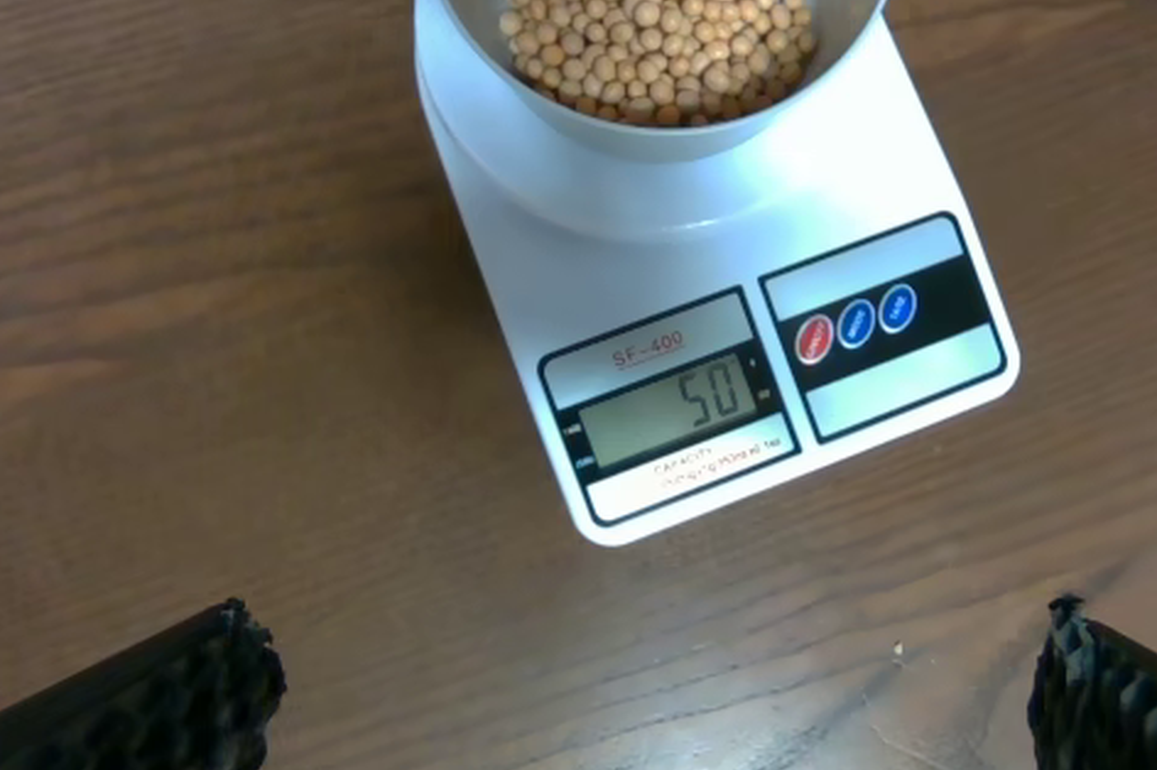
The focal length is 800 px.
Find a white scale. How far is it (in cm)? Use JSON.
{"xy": [748, 307], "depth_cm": 25.3}
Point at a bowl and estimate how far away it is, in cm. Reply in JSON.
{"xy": [846, 11], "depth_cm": 21.1}
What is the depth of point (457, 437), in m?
0.26
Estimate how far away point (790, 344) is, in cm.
25.3
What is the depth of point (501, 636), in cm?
25.2
